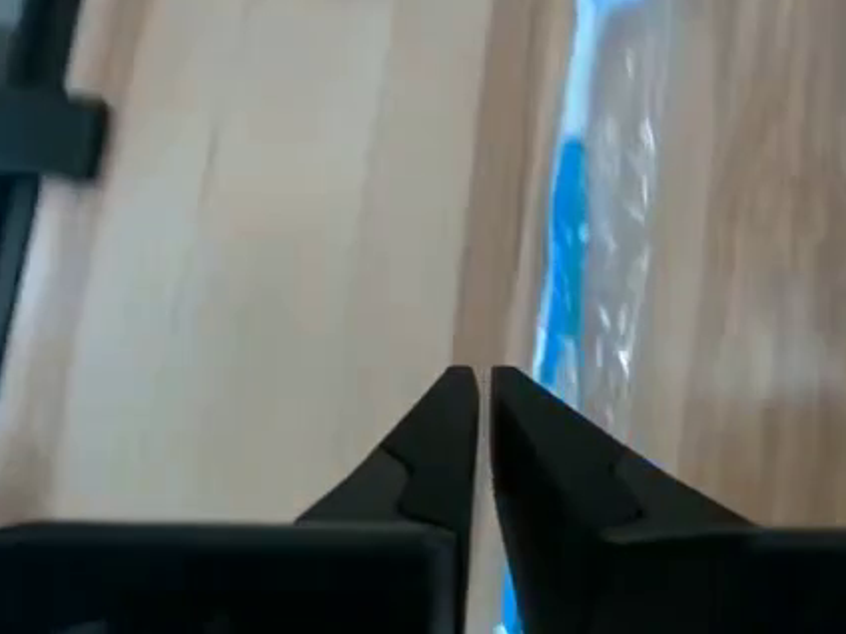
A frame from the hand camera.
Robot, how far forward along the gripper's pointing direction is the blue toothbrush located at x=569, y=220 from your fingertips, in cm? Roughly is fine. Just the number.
6
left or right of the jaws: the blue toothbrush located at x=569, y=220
right
